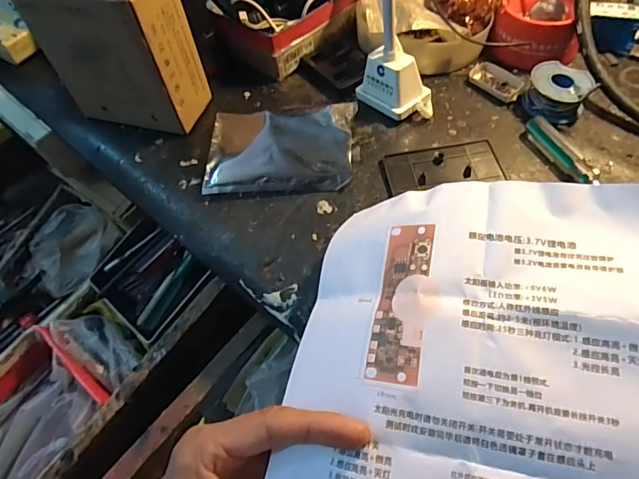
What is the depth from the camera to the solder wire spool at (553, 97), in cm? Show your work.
Edge pixels: (531, 69), (594, 91)
Physical span parallel to the image plane ≈ 5.9 cm
Span in the image = √((594 - 531)² + (91 - 69)²) = 67 px
Focal length ≈ 450 px
Depth = focal length · physical span / span in the image = 450 · 5.9 / 67 = 39.6 cm
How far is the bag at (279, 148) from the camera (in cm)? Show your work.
Edge pixels: (208, 151), (351, 147)
Physical span parallel to the image plane ≈ 12.3 cm
Span in the image = √((351 - 208)² + (151 - 147)²) = 143 px
Depth = focal length · physical span / span in the image = 450 · 12.3 / 143 = 38.7 cm
